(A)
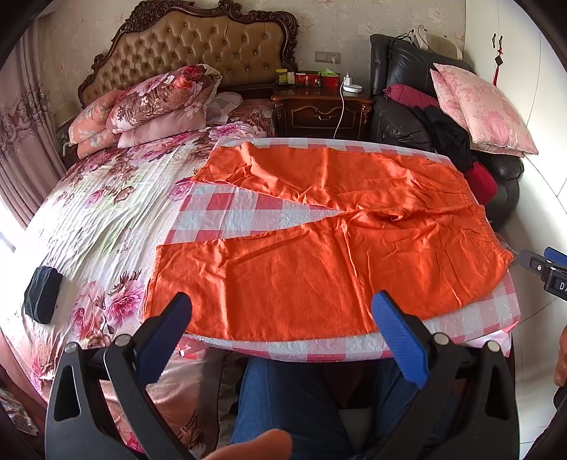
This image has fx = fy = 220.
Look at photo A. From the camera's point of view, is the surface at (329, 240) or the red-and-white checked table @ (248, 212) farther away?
red-and-white checked table @ (248, 212)
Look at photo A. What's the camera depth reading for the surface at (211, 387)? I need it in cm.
36.1
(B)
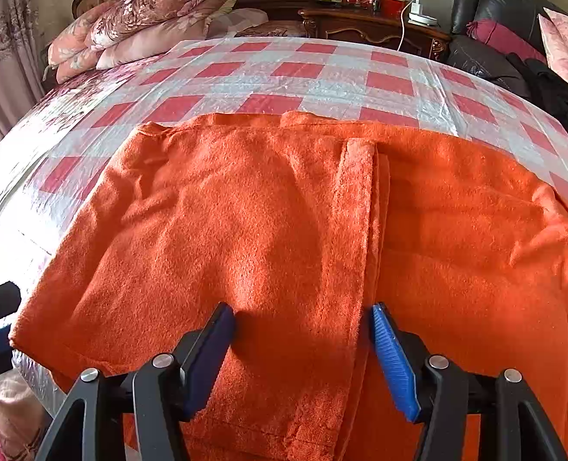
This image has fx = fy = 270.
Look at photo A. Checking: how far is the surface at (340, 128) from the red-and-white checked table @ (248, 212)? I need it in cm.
98.5
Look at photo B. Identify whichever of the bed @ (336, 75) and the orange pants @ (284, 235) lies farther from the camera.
bed
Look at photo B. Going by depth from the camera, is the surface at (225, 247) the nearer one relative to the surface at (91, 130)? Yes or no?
yes
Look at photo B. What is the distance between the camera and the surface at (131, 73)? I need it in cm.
78.6
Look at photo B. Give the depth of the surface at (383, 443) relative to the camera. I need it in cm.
8.2
